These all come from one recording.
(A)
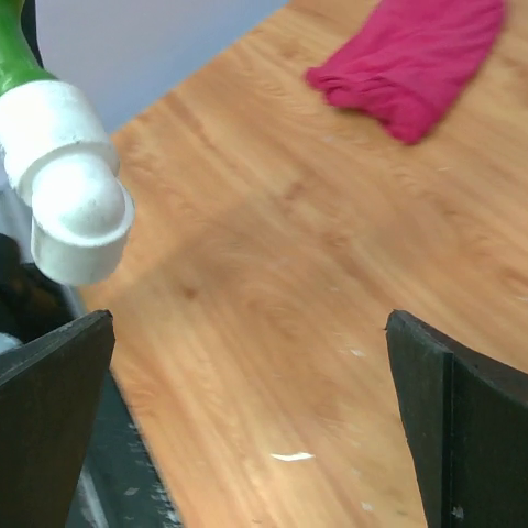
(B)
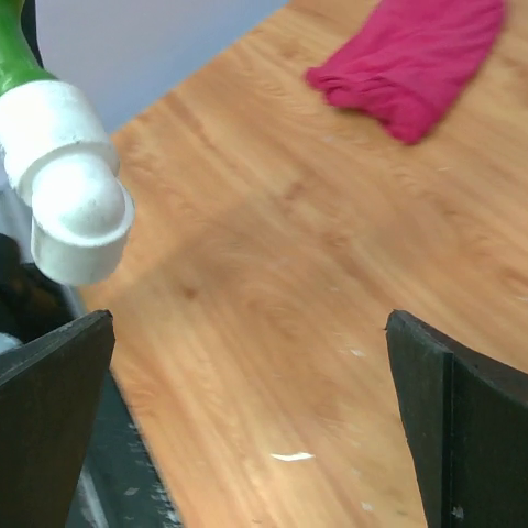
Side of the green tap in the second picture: left.
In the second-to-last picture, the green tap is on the left.
